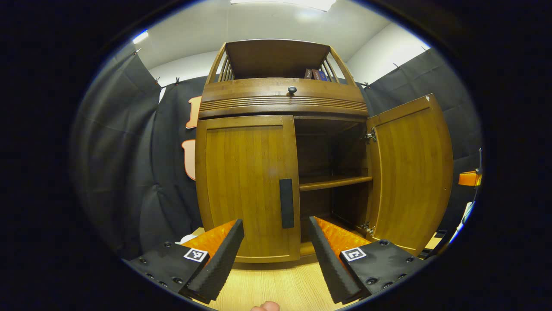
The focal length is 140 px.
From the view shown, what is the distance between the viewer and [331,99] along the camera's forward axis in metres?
0.384

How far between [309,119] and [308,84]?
14.4 cm

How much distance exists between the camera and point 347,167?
56.0 cm

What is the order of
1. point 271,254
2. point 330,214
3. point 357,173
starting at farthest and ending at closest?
point 330,214, point 357,173, point 271,254

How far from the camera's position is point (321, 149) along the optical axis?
0.728 metres

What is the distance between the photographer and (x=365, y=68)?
3.203 feet

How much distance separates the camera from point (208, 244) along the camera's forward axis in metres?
0.081

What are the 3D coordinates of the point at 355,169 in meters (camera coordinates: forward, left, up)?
(0.492, -0.327, -0.052)

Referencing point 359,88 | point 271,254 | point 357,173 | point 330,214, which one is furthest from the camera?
point 359,88

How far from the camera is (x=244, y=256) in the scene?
0.318 m

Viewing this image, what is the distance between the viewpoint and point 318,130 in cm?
59.1

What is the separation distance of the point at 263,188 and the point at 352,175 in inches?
15.50

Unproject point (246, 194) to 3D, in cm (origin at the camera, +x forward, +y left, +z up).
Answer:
(33.2, 7.1, -10.4)

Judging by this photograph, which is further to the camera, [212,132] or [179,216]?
[179,216]

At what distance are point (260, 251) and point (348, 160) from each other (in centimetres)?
52.8

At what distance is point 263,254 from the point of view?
32.3 centimetres

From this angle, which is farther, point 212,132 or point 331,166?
point 331,166

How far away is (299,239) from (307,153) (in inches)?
19.72

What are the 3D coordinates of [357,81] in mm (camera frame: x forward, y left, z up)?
(1174, -969, 1028)

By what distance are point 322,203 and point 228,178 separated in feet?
2.003

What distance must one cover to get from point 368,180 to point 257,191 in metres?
0.352

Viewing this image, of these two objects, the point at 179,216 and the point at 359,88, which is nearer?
the point at 179,216

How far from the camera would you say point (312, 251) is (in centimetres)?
37.5
